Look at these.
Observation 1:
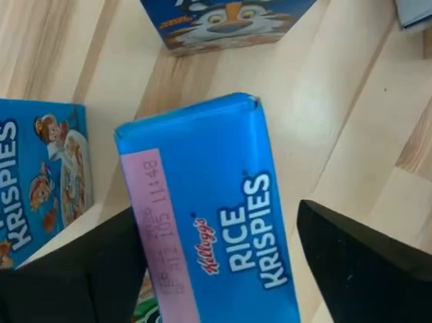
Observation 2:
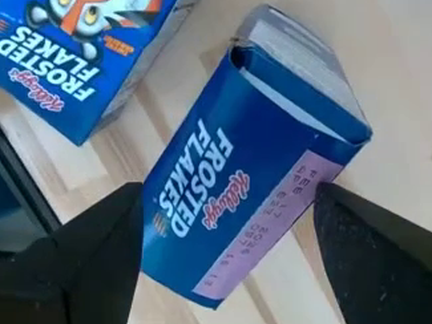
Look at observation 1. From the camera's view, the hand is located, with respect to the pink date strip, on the right.
